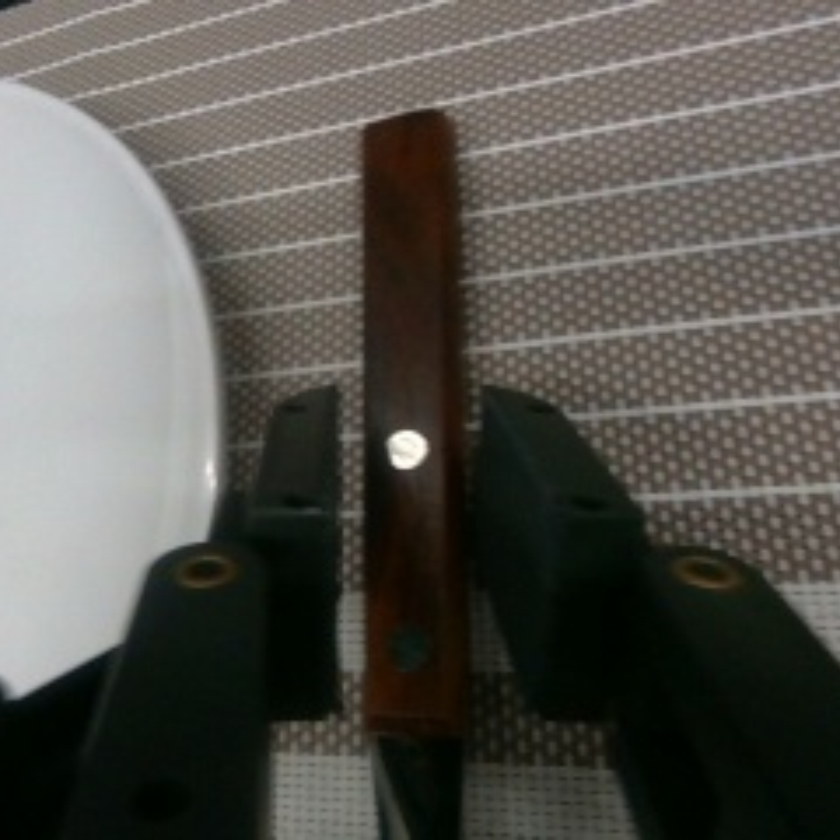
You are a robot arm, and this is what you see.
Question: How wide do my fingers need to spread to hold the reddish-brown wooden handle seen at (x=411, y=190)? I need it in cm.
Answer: approximately 1.2 cm

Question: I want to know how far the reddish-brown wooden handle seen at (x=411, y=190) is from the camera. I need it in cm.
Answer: approximately 11.1 cm

